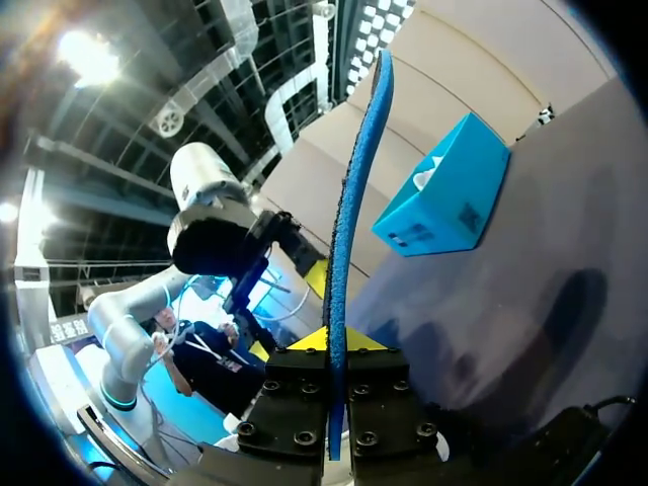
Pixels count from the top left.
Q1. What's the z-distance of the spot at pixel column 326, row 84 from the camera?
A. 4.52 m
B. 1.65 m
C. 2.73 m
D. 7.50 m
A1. A

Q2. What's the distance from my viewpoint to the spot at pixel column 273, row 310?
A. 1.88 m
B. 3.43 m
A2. A

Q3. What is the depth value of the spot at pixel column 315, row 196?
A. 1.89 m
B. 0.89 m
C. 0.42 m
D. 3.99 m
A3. A

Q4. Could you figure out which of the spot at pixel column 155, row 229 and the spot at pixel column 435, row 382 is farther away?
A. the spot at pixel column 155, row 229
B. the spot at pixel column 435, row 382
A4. A

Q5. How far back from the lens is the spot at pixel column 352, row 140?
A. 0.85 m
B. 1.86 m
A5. B

